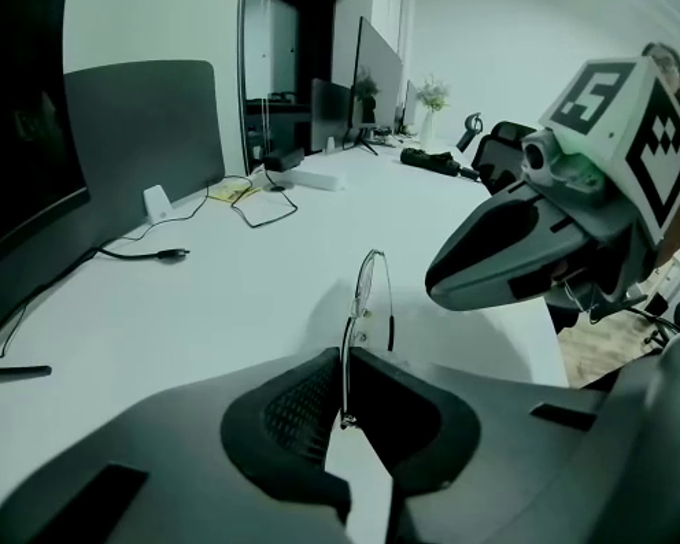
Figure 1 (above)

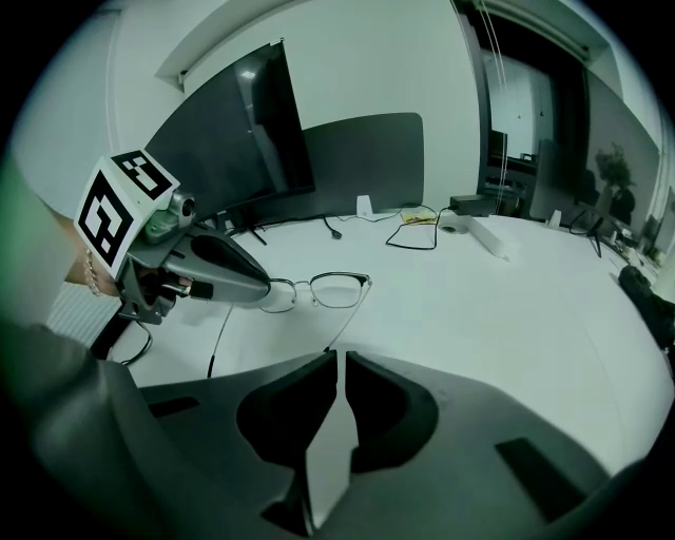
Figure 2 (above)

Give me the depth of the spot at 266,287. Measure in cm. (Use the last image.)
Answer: 16.3 cm.
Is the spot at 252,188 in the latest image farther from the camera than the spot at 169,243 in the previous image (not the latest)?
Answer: Yes.
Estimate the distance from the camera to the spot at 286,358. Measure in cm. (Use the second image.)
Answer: 14.7 cm.
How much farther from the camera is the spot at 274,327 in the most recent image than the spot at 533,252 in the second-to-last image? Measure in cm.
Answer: 9.9 cm.
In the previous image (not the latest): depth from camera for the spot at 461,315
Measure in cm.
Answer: 19.4 cm.
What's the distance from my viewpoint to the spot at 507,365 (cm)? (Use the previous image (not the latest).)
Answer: 15.2 cm.
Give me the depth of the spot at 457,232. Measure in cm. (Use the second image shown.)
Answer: 30.0 cm.
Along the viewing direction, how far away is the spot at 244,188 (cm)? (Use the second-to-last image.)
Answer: 39.5 cm.
